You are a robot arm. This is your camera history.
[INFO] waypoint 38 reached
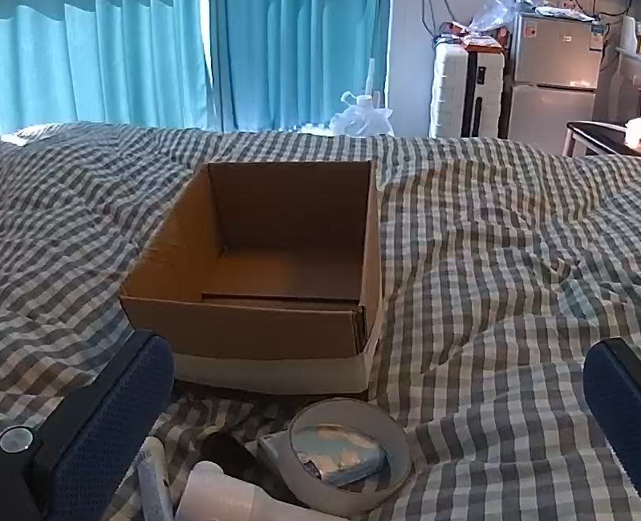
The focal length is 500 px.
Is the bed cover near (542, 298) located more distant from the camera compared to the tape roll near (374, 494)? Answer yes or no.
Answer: yes
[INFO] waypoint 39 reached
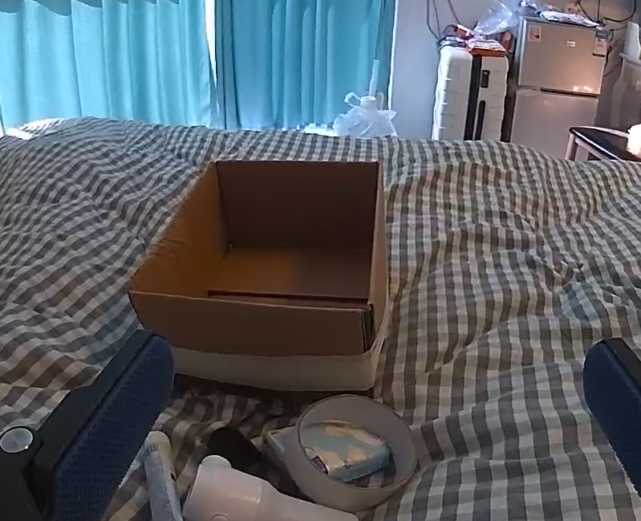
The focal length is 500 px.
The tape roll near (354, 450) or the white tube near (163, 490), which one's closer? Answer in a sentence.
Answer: The white tube is nearer.
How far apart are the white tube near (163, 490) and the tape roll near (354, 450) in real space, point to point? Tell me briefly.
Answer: Somewhere around 12.9 centimeters.
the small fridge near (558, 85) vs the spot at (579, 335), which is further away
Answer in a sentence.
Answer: It's the small fridge near (558, 85).
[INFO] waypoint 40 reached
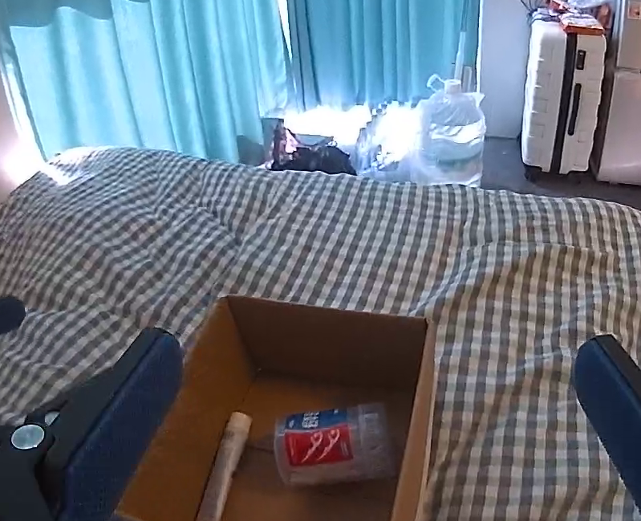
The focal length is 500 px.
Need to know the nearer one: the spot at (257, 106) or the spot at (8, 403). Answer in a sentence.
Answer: The spot at (8, 403) is nearer.
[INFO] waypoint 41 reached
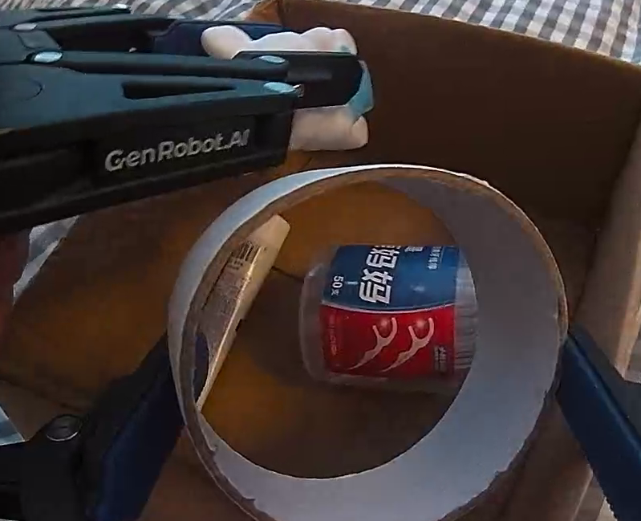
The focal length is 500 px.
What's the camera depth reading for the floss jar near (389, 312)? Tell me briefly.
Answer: Maybe 18.0 centimeters.
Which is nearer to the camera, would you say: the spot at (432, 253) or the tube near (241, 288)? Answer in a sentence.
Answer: The spot at (432, 253) sits closer.
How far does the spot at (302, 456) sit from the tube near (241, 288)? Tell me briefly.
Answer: Roughly 8.8 centimeters in a straight line.
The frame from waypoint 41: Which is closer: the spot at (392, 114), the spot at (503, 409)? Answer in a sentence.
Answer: The spot at (503, 409) is the nearer one.
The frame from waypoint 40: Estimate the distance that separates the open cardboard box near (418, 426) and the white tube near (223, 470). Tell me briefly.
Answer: Estimated: 18.8 centimeters.
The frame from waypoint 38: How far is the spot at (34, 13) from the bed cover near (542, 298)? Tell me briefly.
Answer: Straight line: 140.8 centimeters.
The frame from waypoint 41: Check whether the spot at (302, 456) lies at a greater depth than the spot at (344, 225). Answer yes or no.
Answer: no
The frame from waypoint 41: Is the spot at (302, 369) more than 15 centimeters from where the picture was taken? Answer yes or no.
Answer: yes
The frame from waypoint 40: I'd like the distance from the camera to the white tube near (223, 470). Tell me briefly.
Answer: Approximately 40.7 centimeters.
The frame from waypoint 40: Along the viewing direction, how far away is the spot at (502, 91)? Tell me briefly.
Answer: Depth: 209.8 centimeters.
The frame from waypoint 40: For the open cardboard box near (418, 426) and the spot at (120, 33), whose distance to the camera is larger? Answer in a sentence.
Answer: My answer is the spot at (120, 33).
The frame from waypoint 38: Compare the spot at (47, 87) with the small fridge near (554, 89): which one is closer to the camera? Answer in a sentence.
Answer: The spot at (47, 87) is nearer the lens.
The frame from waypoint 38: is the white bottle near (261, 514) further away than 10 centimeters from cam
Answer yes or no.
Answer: yes
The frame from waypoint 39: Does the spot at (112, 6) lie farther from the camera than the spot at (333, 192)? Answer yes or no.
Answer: yes
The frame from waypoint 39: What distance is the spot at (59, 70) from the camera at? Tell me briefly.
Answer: 123.7 centimeters, roughly.
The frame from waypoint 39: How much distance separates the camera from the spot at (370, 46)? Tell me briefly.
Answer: Somewhere near 235.7 centimeters.
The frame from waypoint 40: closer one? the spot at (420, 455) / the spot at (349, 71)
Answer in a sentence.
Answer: That would be the spot at (420, 455).
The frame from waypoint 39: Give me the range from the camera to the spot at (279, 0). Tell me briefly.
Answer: 225.4 centimeters from the camera.
